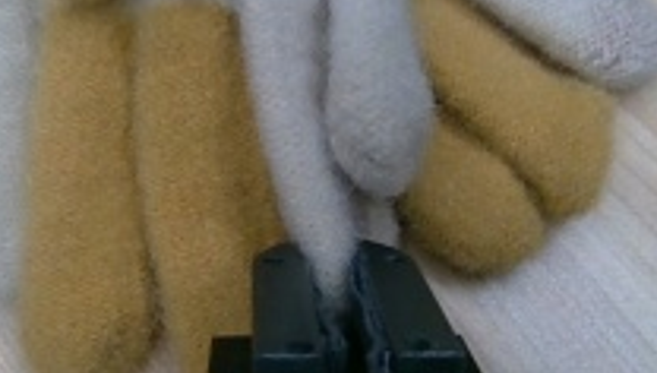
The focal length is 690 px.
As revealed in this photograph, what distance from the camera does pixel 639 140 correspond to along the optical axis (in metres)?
0.14

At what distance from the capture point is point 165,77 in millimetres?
107

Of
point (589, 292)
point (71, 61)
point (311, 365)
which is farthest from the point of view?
point (589, 292)

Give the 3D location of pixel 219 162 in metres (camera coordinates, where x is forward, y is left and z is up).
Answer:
(0.091, 0.015, 0.003)

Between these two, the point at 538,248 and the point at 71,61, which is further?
the point at 538,248

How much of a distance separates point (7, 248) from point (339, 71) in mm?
55

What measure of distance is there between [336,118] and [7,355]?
70 mm

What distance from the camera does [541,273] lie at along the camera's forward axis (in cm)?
12.4

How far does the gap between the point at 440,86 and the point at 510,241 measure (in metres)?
0.03

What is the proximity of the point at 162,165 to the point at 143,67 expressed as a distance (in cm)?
1.7

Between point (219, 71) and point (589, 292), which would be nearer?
point (219, 71)

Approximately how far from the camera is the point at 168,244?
90 mm

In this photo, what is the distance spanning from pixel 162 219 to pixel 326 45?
3.3 centimetres

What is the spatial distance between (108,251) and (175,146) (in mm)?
20

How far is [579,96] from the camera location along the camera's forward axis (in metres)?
0.12

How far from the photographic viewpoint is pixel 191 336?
8.9cm

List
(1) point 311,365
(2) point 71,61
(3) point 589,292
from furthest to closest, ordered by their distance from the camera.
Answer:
(3) point 589,292 > (2) point 71,61 > (1) point 311,365

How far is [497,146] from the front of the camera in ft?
0.39

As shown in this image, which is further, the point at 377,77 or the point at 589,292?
the point at 589,292

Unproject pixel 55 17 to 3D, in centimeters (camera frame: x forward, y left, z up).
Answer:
(9.3, 3.7, 2.3)

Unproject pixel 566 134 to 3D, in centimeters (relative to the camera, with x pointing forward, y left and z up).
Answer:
(12.1, -4.0, 0.8)

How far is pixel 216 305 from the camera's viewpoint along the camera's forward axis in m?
0.09

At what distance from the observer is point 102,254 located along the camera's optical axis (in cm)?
10.4
